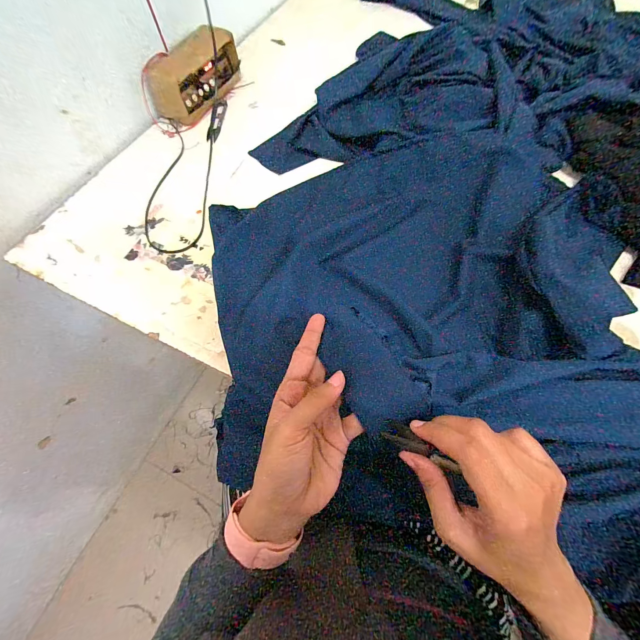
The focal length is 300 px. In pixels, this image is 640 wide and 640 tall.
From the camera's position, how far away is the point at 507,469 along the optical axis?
196 mm

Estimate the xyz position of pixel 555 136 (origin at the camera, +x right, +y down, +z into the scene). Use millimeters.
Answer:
(376, -294, 491)

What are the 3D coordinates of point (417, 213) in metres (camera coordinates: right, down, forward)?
(0.150, -0.164, 0.473)

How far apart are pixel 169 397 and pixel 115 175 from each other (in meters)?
0.720

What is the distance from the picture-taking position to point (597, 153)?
47.1 cm

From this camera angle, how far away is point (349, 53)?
66.3 cm

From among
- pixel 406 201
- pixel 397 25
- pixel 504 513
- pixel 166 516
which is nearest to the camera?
pixel 504 513

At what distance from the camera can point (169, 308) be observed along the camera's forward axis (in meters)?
0.420

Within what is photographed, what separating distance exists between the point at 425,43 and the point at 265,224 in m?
0.433

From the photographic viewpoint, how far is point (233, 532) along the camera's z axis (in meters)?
0.243

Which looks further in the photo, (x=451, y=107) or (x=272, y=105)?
(x=272, y=105)

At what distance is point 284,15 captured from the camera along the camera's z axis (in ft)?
2.369

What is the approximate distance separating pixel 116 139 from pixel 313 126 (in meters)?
0.346

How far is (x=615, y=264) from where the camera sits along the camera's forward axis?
0.436m

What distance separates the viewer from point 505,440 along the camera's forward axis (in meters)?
0.220

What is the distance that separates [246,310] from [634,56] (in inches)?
31.96

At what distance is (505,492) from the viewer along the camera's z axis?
187 mm

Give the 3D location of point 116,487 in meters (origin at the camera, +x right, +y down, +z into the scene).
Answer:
(-0.642, 0.528, 0.952)

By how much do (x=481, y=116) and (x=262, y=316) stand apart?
46.5cm

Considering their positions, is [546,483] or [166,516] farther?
[166,516]

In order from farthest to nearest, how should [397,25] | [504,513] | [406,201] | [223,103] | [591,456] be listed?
1. [397,25]
2. [223,103]
3. [406,201]
4. [591,456]
5. [504,513]

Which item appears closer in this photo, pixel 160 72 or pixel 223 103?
pixel 160 72

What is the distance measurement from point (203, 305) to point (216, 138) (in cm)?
33.4
